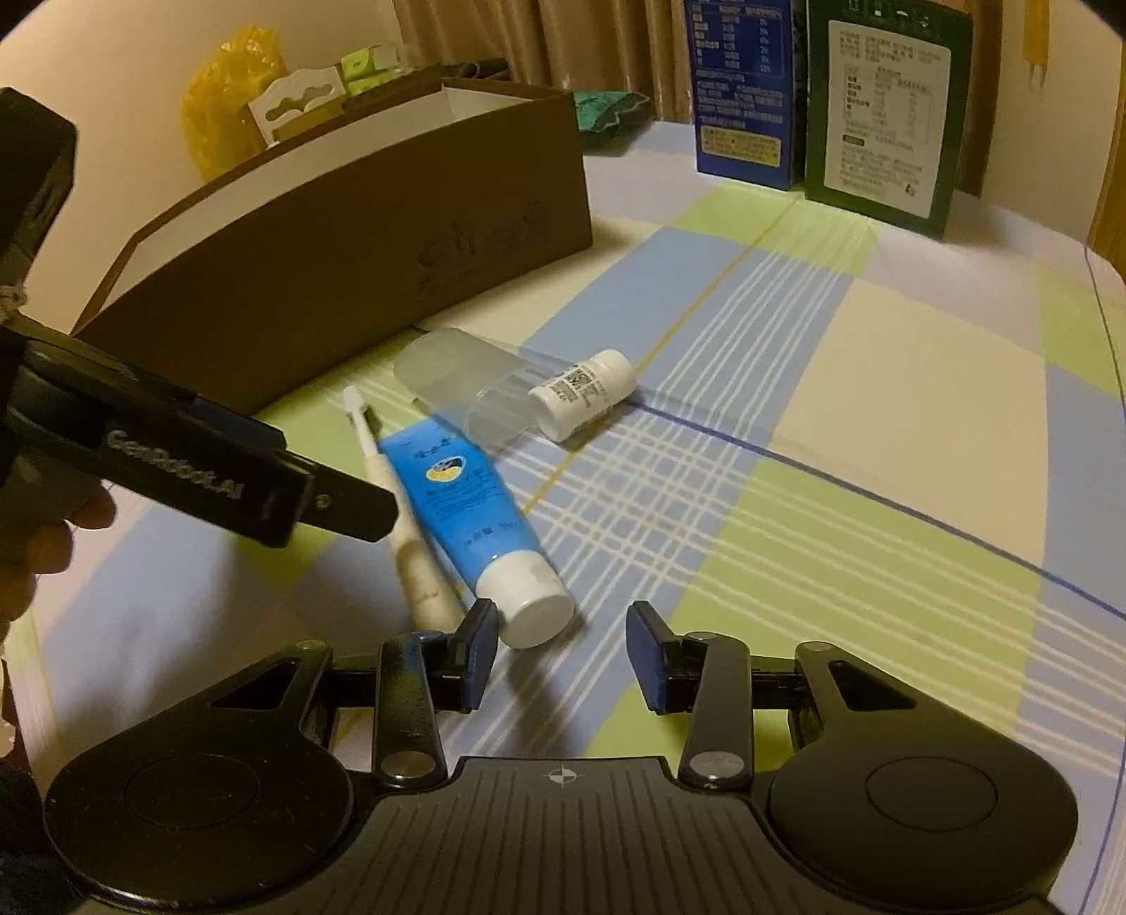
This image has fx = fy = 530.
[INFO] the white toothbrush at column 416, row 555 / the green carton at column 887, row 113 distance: 42.4 cm
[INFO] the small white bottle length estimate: 5.1 cm
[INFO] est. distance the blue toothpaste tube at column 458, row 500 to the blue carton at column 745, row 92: 39.5 cm
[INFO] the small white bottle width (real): 2.6 cm
